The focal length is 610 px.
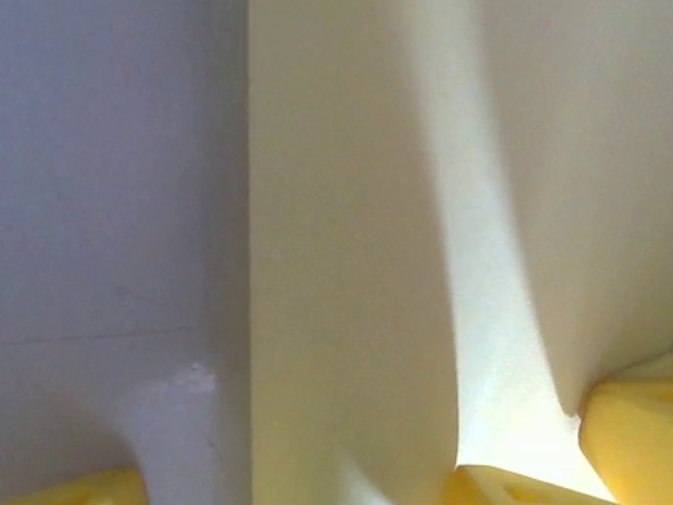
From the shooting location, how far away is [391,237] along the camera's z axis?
0.297 feet

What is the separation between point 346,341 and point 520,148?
0.129 ft

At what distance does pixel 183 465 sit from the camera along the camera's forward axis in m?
0.091

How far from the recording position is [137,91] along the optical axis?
6.9cm

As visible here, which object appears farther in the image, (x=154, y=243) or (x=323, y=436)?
(x=323, y=436)

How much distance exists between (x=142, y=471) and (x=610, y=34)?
95 millimetres

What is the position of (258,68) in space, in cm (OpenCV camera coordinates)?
(-1.0, -2.3, 7.4)

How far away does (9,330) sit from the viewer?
0.241 ft

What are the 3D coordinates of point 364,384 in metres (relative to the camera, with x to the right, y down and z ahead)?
(0.004, 0.022, 0.099)

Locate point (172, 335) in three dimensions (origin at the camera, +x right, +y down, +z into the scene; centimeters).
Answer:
(-2.3, 1.2, 8.3)

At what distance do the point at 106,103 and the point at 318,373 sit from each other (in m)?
0.051

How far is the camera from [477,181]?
3.65 inches

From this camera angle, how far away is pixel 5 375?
75mm

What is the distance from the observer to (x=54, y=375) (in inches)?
3.07

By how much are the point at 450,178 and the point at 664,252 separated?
5.0 centimetres

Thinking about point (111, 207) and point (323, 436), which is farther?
point (323, 436)

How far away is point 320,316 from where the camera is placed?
9.1cm

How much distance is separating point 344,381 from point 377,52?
0.050 meters

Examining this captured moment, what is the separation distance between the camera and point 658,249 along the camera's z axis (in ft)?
0.373
